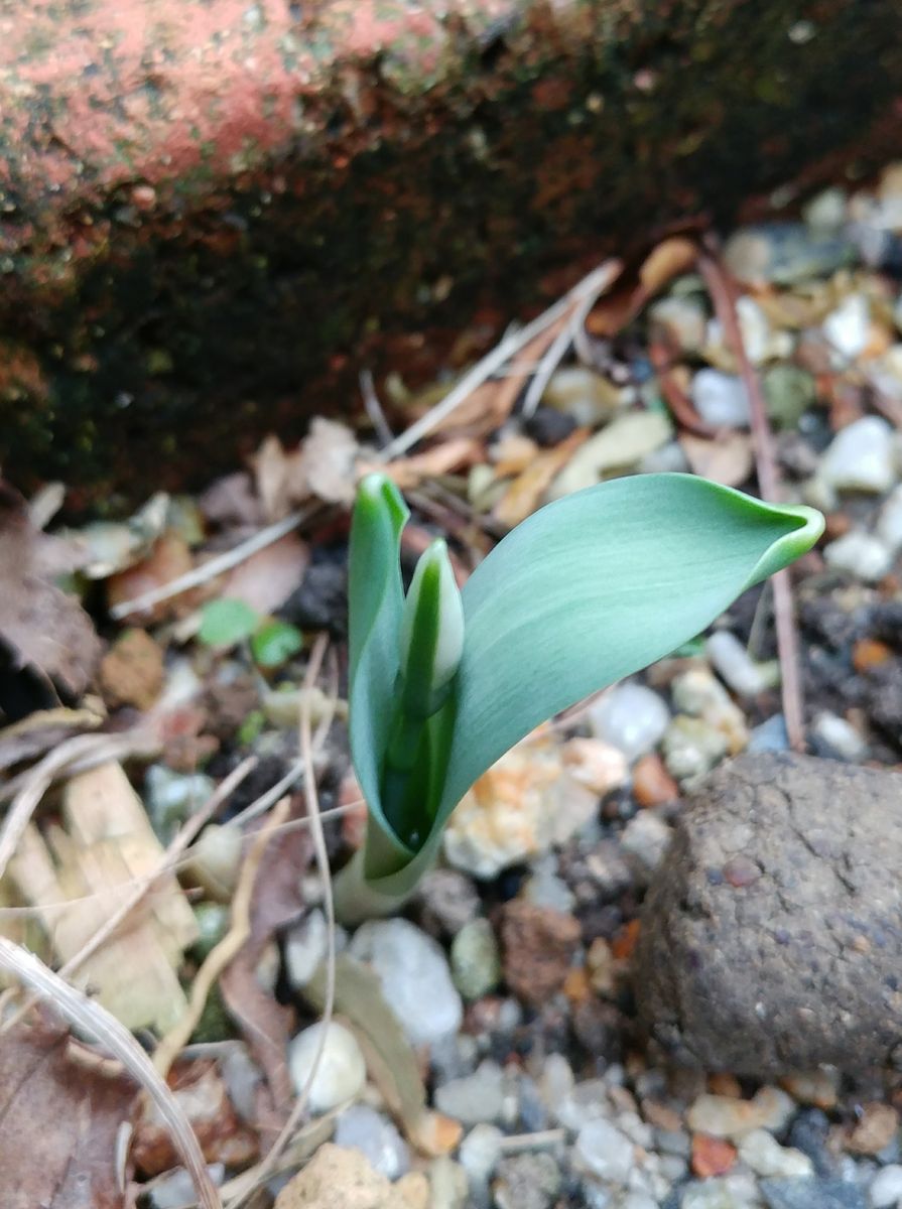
[request] Along the viewing direction, how far away is the dry twig near (x=764, y=488)? (in metres) Answer in JSON.
[reply] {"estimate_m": 0.270}
[request] Give me the range from the camera to the gray stone near (x=784, y=253). (in metres) Answer in JSON.
[reply] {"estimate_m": 0.297}
[request] In the actual world, the green tulip sprout near (x=521, y=637) is how far from the dry brown leaf near (x=243, y=967)? (in metres) Answer in JSON.
[reply] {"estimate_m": 0.072}
[request] What distance separates the green tulip sprout from the camera? (in metres) Answer in JSON.
[reply] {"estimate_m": 0.183}
[request] The pale flower bud closer than the white pebble near (x=411, y=977)? Answer in JSON.
[reply] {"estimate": true}
[request] Depth to the dry brown leaf near (x=243, y=967), please. (in metres) Answer in JSON.
[reply] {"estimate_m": 0.226}
[request] Seen from the camera, which is farther off, the spot at (x=31, y=232) or the spot at (x=723, y=379)? Answer in JSON.
[reply] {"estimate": "spot at (x=723, y=379)"}
